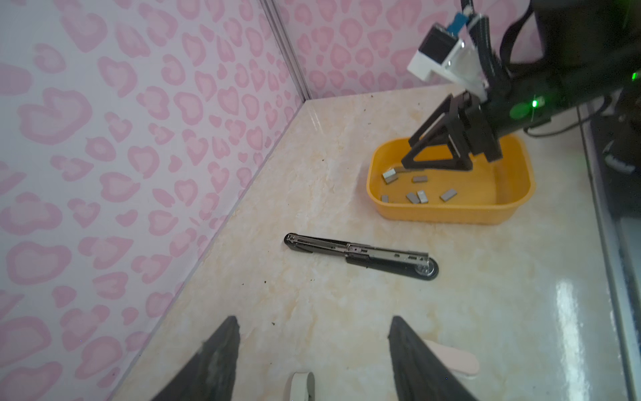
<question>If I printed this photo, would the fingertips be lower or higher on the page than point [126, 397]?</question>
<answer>higher</answer>
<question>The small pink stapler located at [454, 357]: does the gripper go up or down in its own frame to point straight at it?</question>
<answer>down</answer>
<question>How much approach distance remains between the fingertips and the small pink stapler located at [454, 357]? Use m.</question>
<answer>0.097</answer>
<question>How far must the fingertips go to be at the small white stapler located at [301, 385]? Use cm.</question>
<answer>29.6</answer>
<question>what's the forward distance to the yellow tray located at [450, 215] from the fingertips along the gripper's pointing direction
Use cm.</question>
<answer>25.6</answer>
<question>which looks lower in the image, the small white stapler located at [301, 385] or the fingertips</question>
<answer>the small white stapler located at [301, 385]</answer>
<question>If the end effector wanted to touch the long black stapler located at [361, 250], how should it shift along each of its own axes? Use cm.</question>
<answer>right by 9.2, down by 16.8, forward by 25.9</answer>
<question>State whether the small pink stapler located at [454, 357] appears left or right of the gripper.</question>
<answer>right</answer>
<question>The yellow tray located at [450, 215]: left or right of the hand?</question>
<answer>right</answer>
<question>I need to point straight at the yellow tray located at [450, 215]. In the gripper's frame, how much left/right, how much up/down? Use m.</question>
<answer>right by 0.233, down by 0.100</answer>
